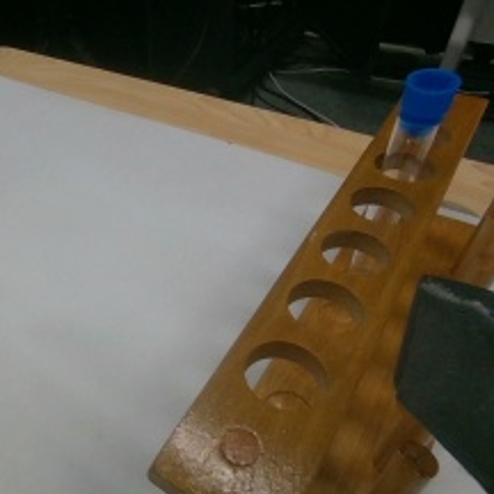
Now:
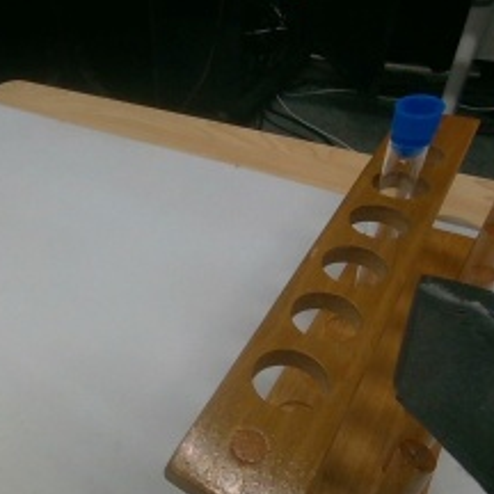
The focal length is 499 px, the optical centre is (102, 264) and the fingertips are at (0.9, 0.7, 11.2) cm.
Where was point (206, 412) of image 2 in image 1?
[195, 410]
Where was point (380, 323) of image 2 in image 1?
[382, 315]
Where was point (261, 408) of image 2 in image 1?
[254, 405]
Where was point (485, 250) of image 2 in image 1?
[490, 238]
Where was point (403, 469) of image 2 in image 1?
[403, 473]
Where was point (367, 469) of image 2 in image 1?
[357, 464]
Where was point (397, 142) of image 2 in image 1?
[406, 120]
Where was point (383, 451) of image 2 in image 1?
[374, 445]
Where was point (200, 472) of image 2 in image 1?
[187, 475]
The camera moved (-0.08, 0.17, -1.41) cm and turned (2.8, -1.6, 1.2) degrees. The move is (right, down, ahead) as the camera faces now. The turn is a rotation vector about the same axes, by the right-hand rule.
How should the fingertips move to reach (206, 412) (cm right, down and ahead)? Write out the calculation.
Same point in image 1: (195, 410)
Lens distortion: small
With the camera's turn undone = (195, 410) rotated by (-2.8, 1.6, -1.2) degrees = (214, 436)
Shift in y = 436 - 412 = 24 px
Pixels from centre = 436 - 264 = 172 px
Depth = (focal length * move down - pixels from centre * move ahead) / shift = (499 * 0.17 - 172 * (-1.41)) / 24 = (84.83 - (-242.52)) / 24 = 327.35 / 24 = 13.6 cm
Right of the camera = (x - centre x) * depth / focal length = (206 - 102) * 13.6 / 499 = 2.8 cm
Down from the camera = (y - centre y) * depth / focal length = (412 - 264) * 13.6 / 499 = 4.0 cm
From the fingertips = (right, down, depth) - fingertips = (2.8, 4.0, 13.6) - (0.9, 0.7, 11.2) = (1.9, 3.3, 2.4) cm
Between the fingers? no
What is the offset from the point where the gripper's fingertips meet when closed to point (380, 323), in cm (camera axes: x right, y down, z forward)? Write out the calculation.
Same point in image 1: (382, 315)
Lens distortion: small
With the camera's turn undone = (382, 315) rotated by (-2.8, 1.6, -1.2) degrees = (404, 335)
Shift in x = 404 - 380 = 24 px
Pixels from centre = 404 - 102 = 302 px
Depth = (focal length * move right - pixels from centre * move ahead) / shift = (499 * (-0.08) - 302 * (-1.41)) / 24 = (-39.92 - (-425.82)) / 24 = 385.9 / 24 = 16.1 cm
Right of the camera = (x - centre x) * depth / focal length = (380 - 102) * 16.1 / 499 = 9.0 cm
Down from the camera = (y - centre y) * depth / focal length = (323 - 264) * 16.1 / 499 = 1.9 cm
From the fingertips = (right, down, depth) - fingertips = (9.0, 1.9, 16.1) - (0.9, 0.7, 11.2) = (8.1, 1.2, 4.9) cm
Between the fingers? no
